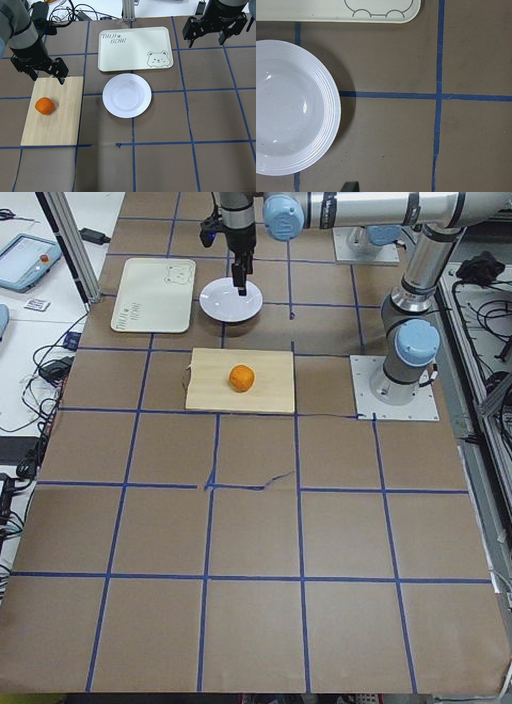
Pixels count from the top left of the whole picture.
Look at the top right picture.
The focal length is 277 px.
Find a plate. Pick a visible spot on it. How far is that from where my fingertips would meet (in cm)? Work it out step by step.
Where the fingertips would meet: pixel (443, 188), depth ≈ 16.0 cm
Plate: pixel (280, 107), depth ≈ 47.8 cm
Ahead = object depth - fingertip depth = 47.8 - 16.0 = 31.8 cm
Right of the fingertips ≈ -26.0 cm
Down from the fingertips ≈ -1.9 cm
Total distance = √(ahead² + right² + down²) = √(31.8² + (-26.0)² + (-1.9)²) = 41.1 cm
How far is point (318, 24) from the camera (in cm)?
47.2
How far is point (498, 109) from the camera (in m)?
0.489
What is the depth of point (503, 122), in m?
0.491
